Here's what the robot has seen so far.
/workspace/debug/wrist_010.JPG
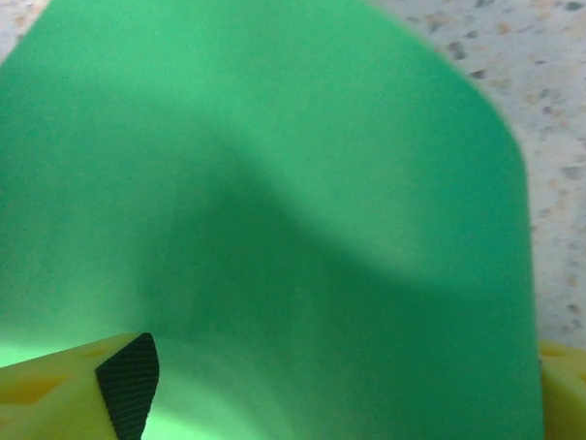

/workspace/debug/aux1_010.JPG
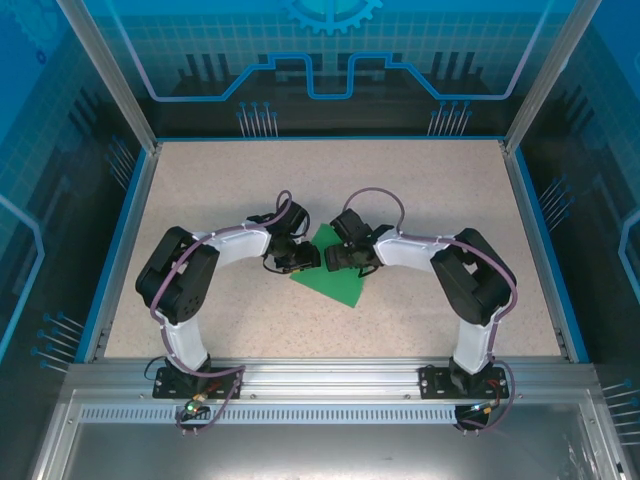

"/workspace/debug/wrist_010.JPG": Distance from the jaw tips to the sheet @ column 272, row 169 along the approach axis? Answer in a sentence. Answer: That'd be 2.3 cm.
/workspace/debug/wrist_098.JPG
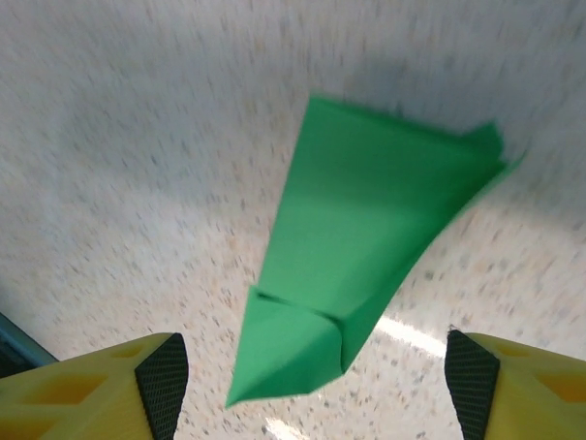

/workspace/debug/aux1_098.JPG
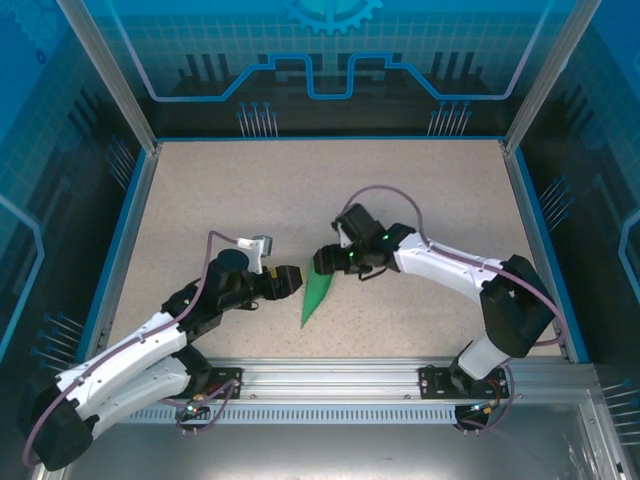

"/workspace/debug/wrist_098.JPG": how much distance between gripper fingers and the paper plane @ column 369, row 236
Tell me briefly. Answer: About 7.8 cm.
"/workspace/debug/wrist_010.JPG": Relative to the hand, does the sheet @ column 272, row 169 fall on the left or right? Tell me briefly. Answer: Going by the photo, left.
